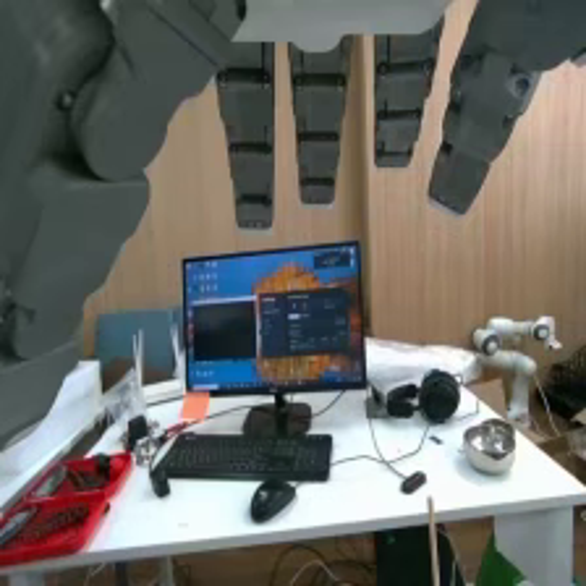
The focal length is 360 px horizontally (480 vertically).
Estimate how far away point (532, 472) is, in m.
0.786
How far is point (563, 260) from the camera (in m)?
2.801
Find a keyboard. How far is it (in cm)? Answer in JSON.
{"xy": [304, 459], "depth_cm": 88.9}
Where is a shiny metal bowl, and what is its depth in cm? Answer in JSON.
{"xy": [490, 446], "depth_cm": 80.9}
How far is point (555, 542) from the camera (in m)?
0.729
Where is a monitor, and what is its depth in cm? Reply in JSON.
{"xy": [278, 325], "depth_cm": 107.6}
